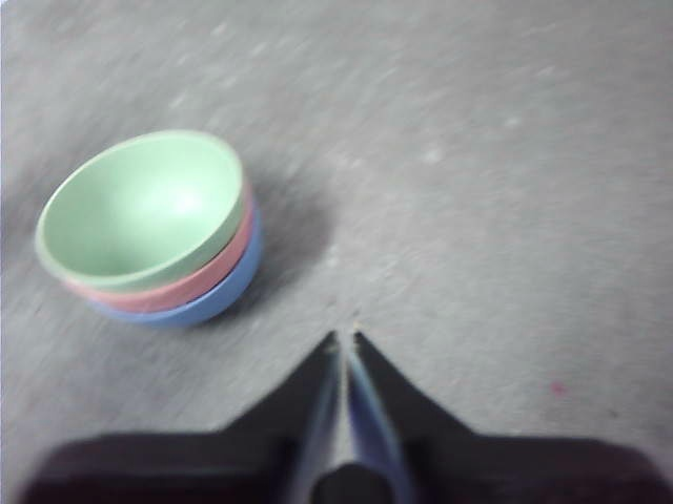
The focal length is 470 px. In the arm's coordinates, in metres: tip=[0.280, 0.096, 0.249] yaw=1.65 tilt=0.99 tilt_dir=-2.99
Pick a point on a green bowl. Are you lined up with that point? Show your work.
Green bowl: pixel (148, 210)
Going straight down, the gripper lands at: (379, 487)
Offset right in the picture ≈ -0.193 m
Offset up in the picture ≈ 0.214 m
Picture right, in the arm's axes = (cos(yaw), sin(yaw)) = (cos(1.65), sin(1.65)) = (-0.079, 0.997)
Picture up, in the arm's axes = (-sin(yaw), cos(yaw)) = (-0.997, -0.079)
Move = offset right * picture right + offset up * picture up = -0.193 * (-0.079, 0.997) + 0.214 * (-0.997, -0.079) = (-0.198, -0.209) m
Goal = tip + move = (0.280, 0.096) + (-0.198, -0.209) = (0.082, -0.113) m
Distance to move = sqrt((-0.198)^2 + (-0.209)^2) = 0.288 m
Lined up (within 0.02 m)? 0.288 >= 0.02, so no
